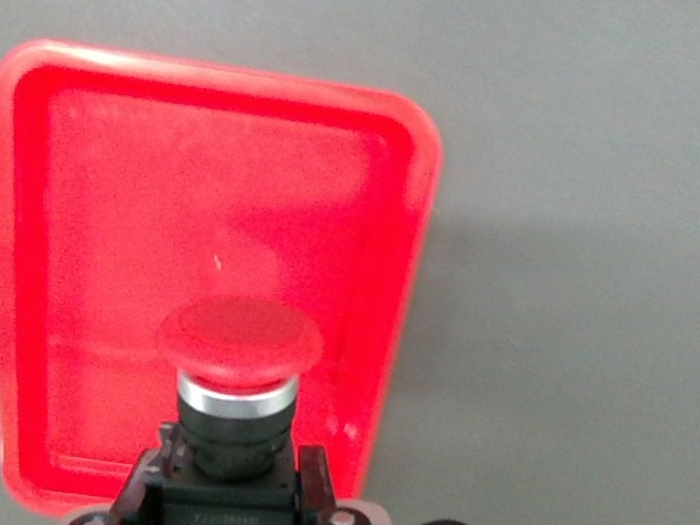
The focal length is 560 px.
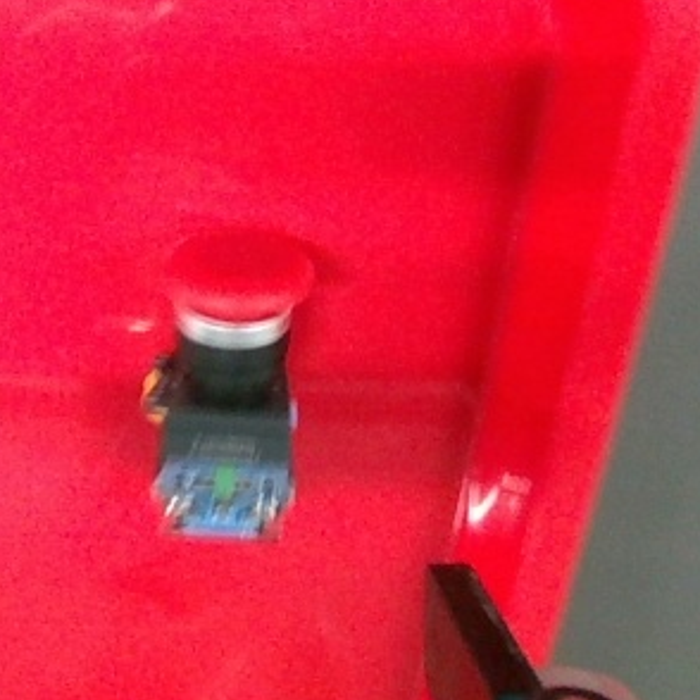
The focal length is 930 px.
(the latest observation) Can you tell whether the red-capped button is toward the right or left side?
left

